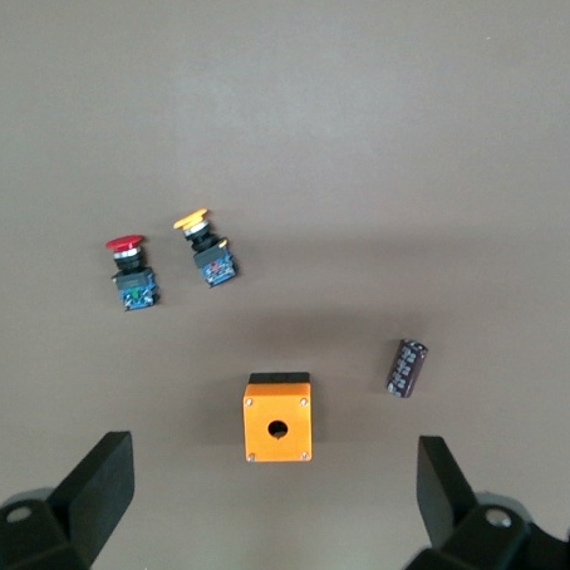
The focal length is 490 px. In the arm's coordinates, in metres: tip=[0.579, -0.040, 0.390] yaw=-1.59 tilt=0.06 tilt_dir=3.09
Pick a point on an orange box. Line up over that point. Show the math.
Orange box: pixel (276, 403)
Where the gripper would land: (299, 262)
Gap right in the picture ≈ -0.025 m
Gap up in the picture ≈ -0.144 m
Picture right, in the arm's axes = (cos(yaw), sin(yaw)) = (cos(-1.59), sin(-1.59)) = (-0.019, -1.000)
Picture up, in the arm's axes = (-sin(yaw), cos(yaw)) = (1.000, -0.019)
Move = gap right × picture right + gap up × picture up = -0.025 × (-0.019, -1.000) + (-0.144) × (1.000, -0.019) = (-0.144, 0.028) m
New position = tip + move = (0.579, -0.040) + (-0.144, 0.028) = (0.435, -0.012) m
Length of the move = √((-0.144)² + 0.028²) = 0.147 m
Lined up to begin with (within 0.02 m)? 0.147 ≥ 0.02, so no
